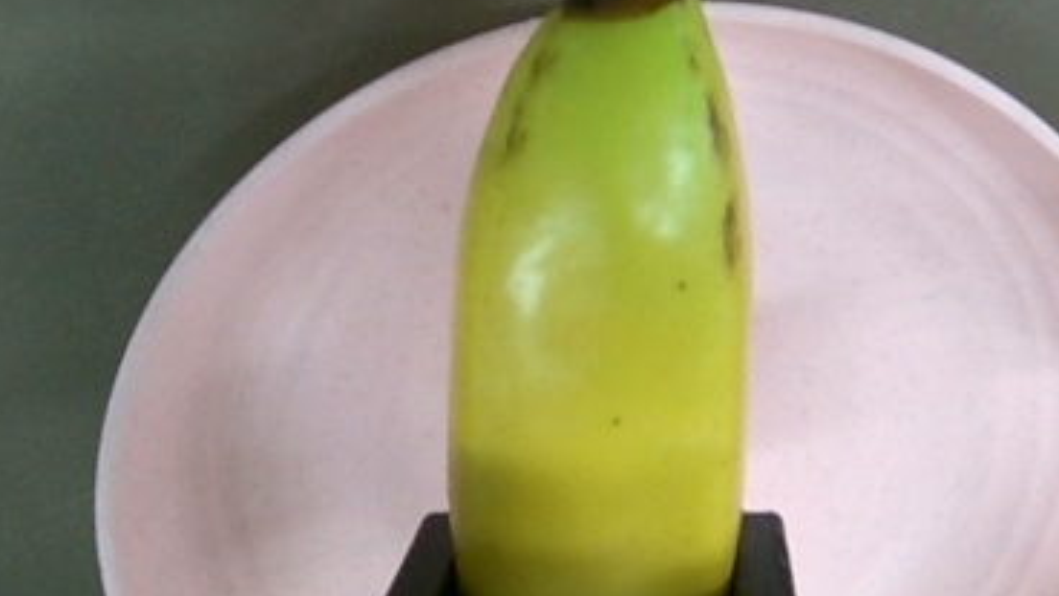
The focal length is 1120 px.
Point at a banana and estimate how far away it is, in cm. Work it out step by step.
Pixel: (605, 231)
Opposite edges: (453, 398), (743, 408)
Span in pixels = √((743 − 453)² + (408 − 398)²) = 290 px
True span ≈ 3.6 cm
Distance = focal length × true span / span in pixels = 1120 × 3.6 / 290 = 13.9 cm
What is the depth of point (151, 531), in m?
0.20
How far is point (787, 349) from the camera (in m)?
0.22
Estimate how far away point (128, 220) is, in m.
0.20
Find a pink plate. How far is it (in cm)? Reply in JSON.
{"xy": [965, 361], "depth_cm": 22.0}
